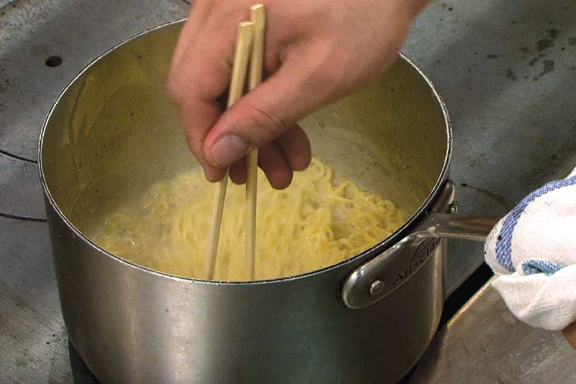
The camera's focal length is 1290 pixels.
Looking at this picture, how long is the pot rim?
roughly 7.3 inches

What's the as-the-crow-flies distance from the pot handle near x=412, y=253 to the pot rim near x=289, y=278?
roughly 2.6 inches

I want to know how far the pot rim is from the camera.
roughly 23.1 inches

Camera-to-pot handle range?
roughly 24.2 inches

